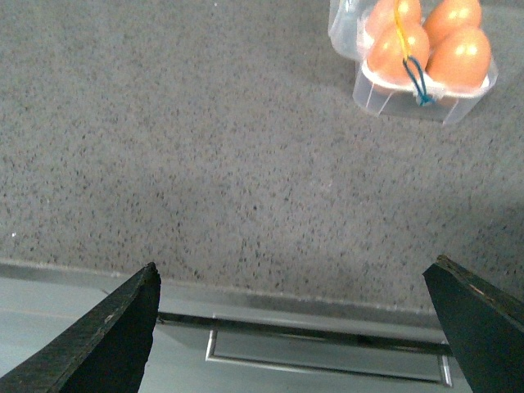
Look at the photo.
The egg at [459, 61] width?
Answer:
39 millimeters
How far from the camera would you say the egg at [459, 61] is?
Answer:
228 millimeters
